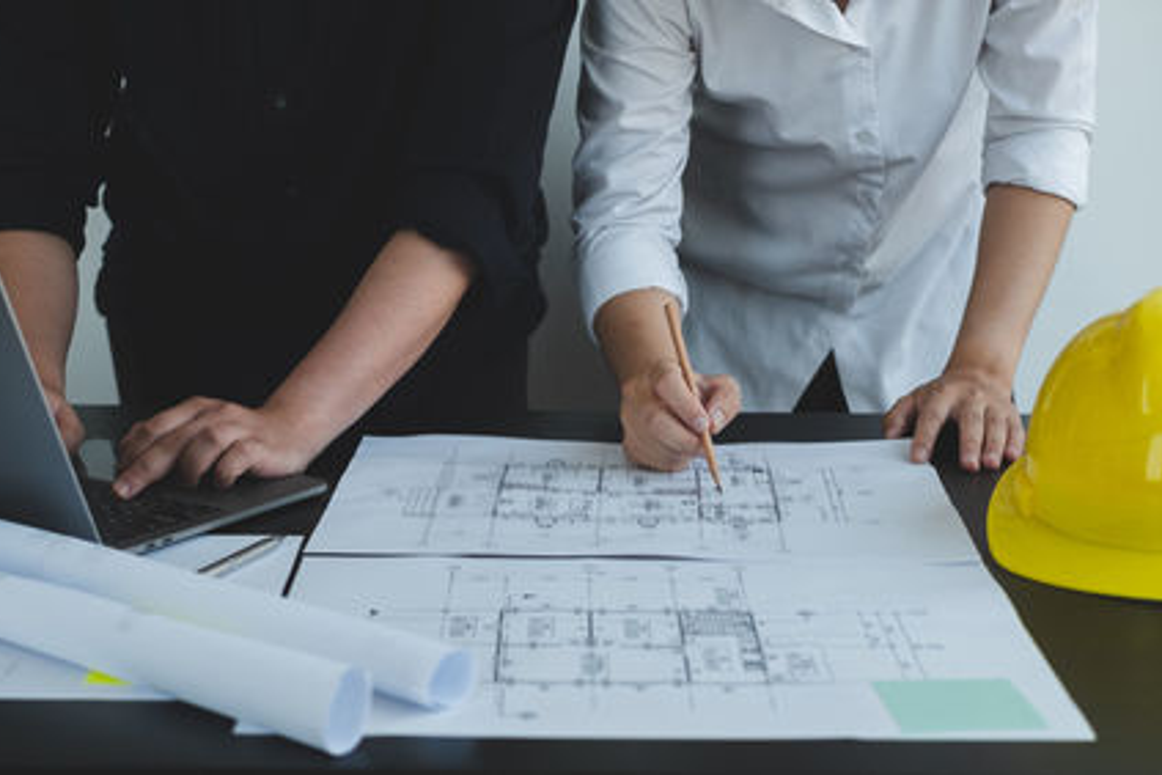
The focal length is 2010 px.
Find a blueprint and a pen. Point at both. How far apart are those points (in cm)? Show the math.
Blueprint: at (710, 647), depth ≈ 110.5 cm
Pen: at (690, 386), depth ≈ 139.1 cm
Offset in the image plane ≈ 14.4 cm
Depth offset = 139.1 - 110.5 = 28.6 cm
Straight-line distance = √(offset in the image plane² + depth offset²) = √(14.4² + 28.6²) = 32.0 cm
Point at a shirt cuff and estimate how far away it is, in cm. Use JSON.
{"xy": [627, 270], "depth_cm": 155.4}
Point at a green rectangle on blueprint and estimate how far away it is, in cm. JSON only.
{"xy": [957, 704], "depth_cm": 104.6}
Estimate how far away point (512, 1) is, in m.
1.448
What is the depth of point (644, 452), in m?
1.376
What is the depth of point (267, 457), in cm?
135.2
